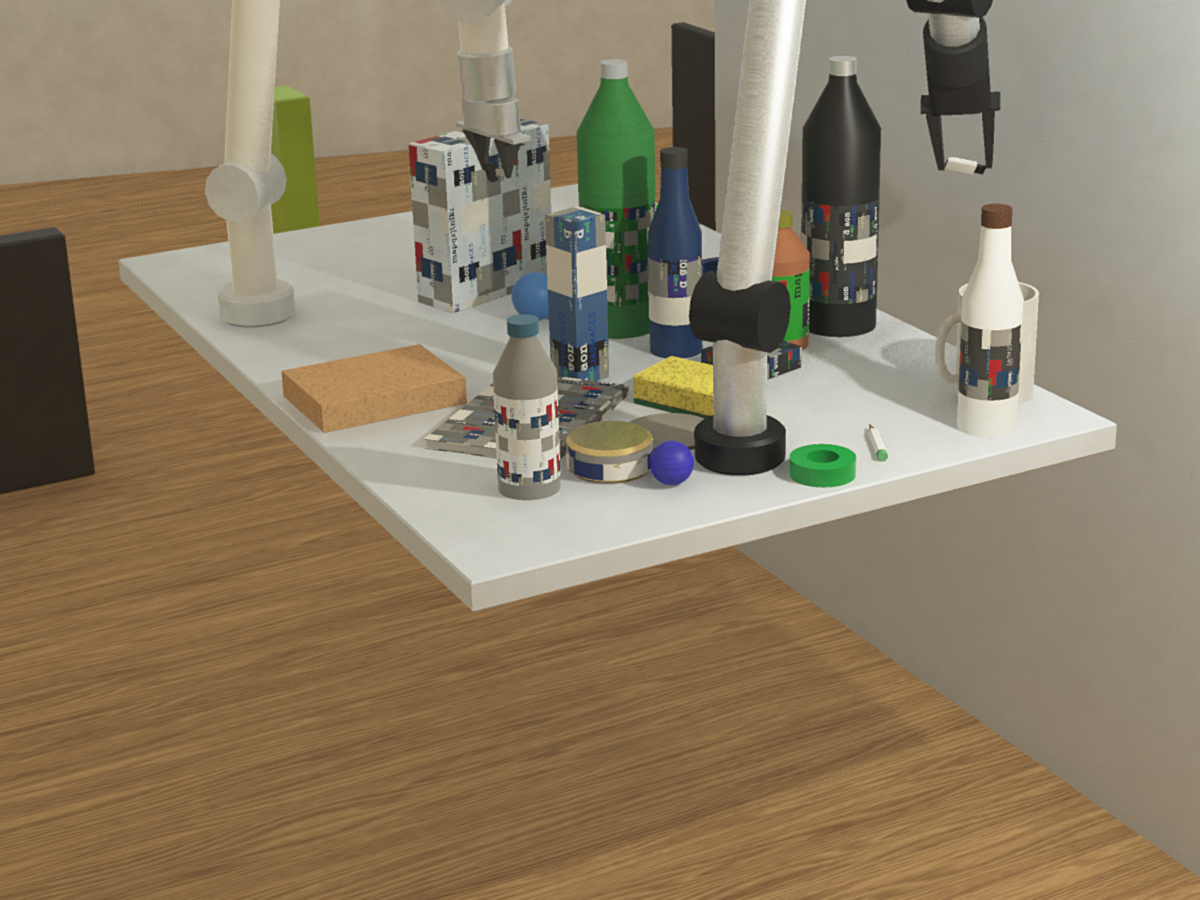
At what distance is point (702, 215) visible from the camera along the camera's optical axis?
4.578 metres

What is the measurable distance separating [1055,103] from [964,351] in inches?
18.40

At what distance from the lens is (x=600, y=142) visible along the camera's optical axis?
236.5cm

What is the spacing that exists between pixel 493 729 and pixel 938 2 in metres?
1.172

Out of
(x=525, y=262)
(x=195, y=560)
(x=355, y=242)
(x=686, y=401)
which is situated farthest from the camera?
(x=195, y=560)

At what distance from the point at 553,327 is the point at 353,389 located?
233 millimetres

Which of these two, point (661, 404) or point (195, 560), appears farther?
point (195, 560)

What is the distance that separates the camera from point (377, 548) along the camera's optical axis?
11.156 feet

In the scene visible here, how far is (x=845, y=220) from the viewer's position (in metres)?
2.383

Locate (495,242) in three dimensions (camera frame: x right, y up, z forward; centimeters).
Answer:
(-12.6, 25.0, 256.9)

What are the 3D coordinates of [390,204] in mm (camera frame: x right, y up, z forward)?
(-516, 604, 5244)

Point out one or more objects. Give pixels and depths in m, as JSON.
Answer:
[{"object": "bottle", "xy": [620, 193], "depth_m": 2.384}]

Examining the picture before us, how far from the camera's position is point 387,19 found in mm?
5591

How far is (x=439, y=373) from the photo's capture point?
227.2cm

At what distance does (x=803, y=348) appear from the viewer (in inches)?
94.49

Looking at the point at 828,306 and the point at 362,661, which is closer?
the point at 828,306

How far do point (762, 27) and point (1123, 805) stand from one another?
114.5 centimetres

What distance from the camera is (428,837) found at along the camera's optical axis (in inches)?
103.20
